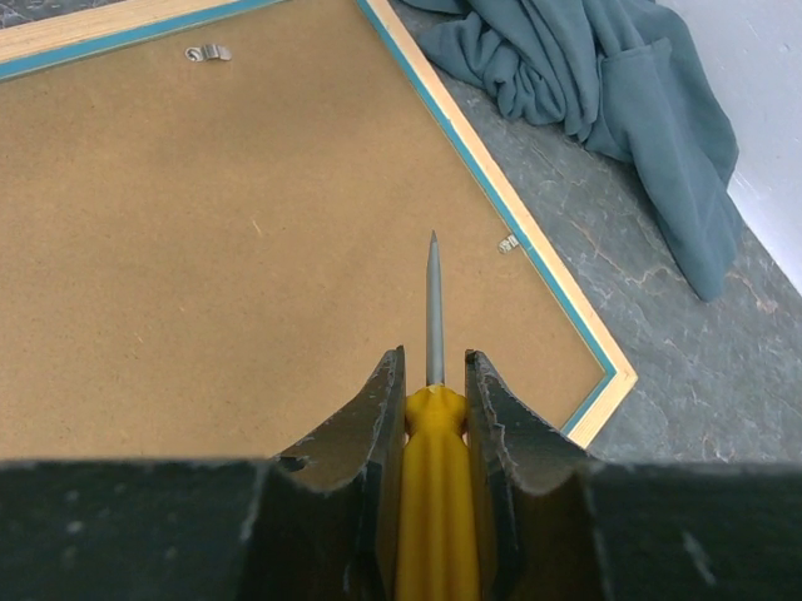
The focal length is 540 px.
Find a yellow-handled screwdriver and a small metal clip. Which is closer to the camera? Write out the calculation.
Yellow-handled screwdriver: at (437, 572), depth ≈ 8.8 cm
Small metal clip: at (202, 53), depth ≈ 27.8 cm
Comparison: 8.8 < 27.8
Closer: yellow-handled screwdriver
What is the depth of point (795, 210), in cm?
51.7
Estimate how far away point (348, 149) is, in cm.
30.9
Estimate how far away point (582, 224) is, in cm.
40.5
